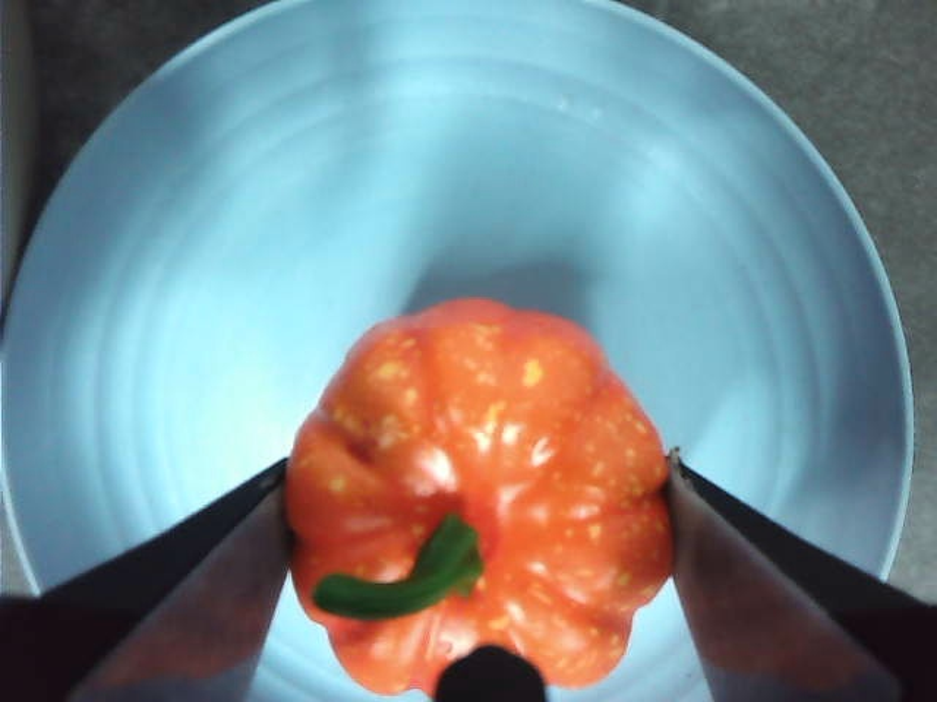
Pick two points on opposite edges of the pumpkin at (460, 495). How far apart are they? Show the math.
Physical size ≈ 6.6 cm
Endpoints: (287, 501), (659, 489)
Apparent size = √((659 − 287)² + (501 − 489)²) = 372 px
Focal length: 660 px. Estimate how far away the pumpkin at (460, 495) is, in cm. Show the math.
Distance from the camera = focal length × physical size ÷ apparent size = 660 × 6.6 ÷ 372 = 11.7 cm
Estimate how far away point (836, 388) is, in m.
0.153
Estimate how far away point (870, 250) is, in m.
0.137
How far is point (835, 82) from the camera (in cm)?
15.8
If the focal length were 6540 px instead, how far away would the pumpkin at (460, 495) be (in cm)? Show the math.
Distance from the camera = focal length × physical size ÷ apparent size = 6540 × 6.6 ÷ 372 = 116.0 cm
